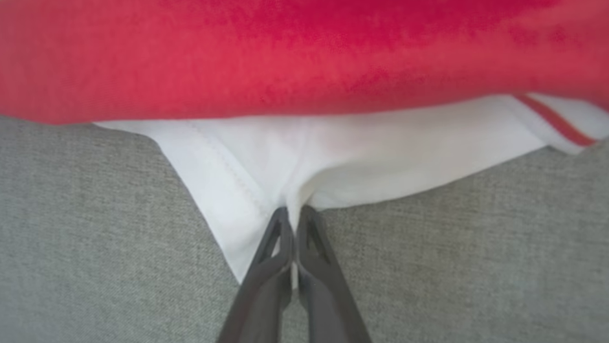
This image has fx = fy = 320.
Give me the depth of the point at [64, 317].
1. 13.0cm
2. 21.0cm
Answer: 1
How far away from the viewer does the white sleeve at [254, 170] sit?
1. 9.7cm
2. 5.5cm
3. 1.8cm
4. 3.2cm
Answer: 1
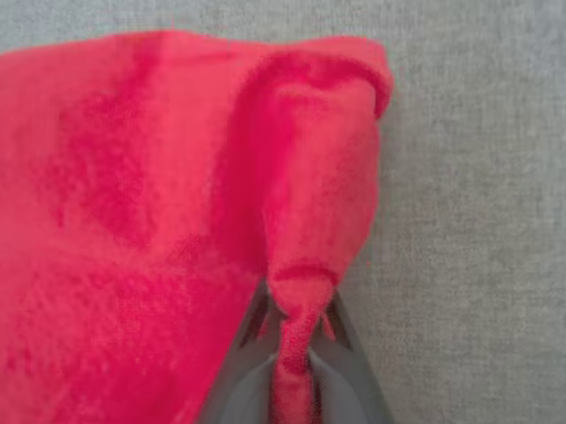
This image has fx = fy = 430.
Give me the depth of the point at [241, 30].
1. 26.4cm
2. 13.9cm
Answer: 2
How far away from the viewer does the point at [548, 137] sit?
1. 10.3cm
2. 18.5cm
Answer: 1
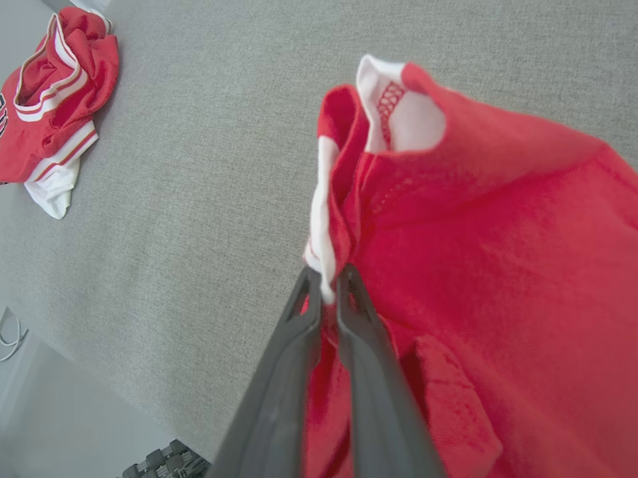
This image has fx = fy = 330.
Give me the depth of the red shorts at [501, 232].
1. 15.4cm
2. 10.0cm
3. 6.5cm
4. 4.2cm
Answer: 1
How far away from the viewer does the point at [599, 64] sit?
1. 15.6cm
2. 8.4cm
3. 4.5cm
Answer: 1
